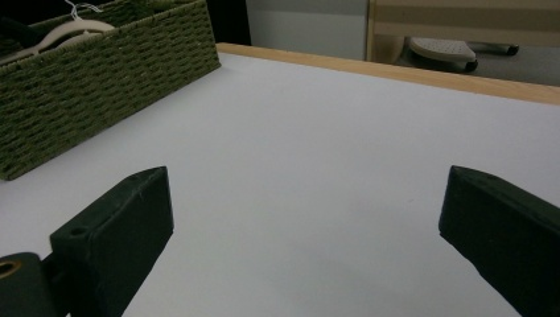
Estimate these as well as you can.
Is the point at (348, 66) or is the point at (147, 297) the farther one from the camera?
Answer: The point at (348, 66), it's more distant.
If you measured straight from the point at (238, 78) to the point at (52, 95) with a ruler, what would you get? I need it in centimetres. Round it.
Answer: Somewhere around 27 cm.
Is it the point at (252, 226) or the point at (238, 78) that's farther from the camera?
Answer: The point at (238, 78).
